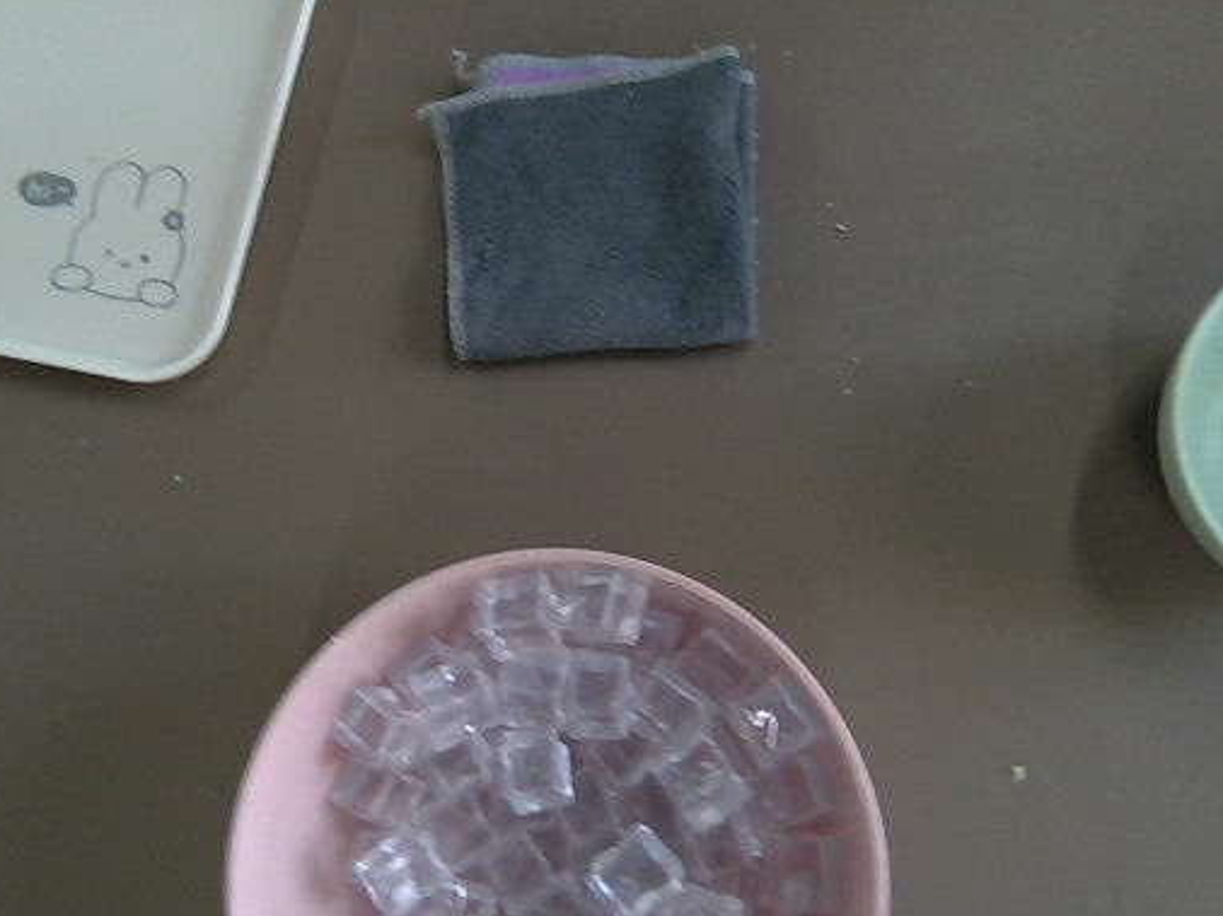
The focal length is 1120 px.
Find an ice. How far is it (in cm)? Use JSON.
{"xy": [532, 755], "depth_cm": 37.1}
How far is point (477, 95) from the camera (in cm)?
46.4
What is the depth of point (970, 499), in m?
0.427
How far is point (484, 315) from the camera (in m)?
0.448
